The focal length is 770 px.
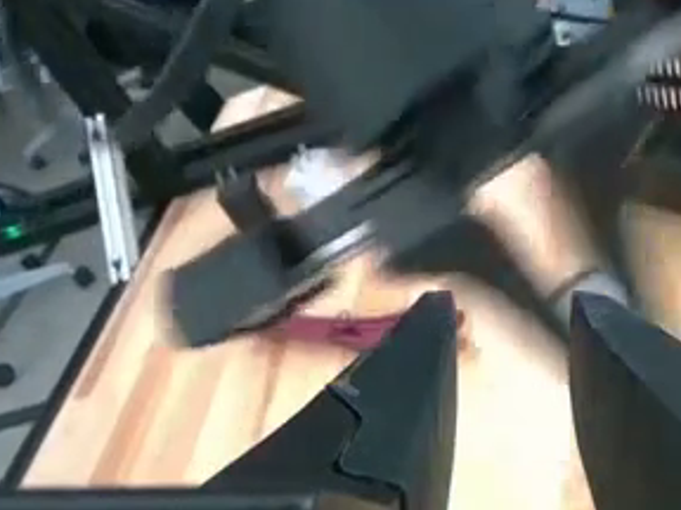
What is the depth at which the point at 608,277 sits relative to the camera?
18.7 cm

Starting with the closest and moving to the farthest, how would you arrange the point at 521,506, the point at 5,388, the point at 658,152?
1. the point at 521,506
2. the point at 658,152
3. the point at 5,388

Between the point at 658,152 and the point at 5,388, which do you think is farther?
the point at 5,388

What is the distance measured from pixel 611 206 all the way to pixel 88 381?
20.15 inches

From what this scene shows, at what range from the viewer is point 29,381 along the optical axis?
2757 mm

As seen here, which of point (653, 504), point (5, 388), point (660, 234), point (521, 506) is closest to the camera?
point (653, 504)

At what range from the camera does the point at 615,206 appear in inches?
7.27

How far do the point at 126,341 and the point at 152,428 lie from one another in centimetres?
11.8

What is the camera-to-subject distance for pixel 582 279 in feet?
0.62

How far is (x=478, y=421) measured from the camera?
15.91 inches

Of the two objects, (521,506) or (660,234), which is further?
(660,234)

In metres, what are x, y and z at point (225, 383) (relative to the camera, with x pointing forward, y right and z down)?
(0.533, -0.074, 0.085)

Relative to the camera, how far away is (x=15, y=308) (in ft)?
10.56

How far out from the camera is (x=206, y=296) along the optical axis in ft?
0.64

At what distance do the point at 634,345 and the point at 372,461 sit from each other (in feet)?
0.12

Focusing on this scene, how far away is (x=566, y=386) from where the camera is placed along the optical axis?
392 millimetres

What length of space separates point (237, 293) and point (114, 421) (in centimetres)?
40.4

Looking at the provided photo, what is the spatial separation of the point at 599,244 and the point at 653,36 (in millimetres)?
54

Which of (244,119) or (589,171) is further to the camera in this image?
(244,119)

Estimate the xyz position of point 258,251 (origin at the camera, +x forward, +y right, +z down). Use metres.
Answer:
(0.194, -0.019, -0.001)

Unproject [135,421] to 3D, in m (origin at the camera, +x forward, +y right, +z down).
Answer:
(0.550, -0.135, 0.111)

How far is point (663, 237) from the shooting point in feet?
1.42

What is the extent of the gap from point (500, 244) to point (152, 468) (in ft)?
1.23
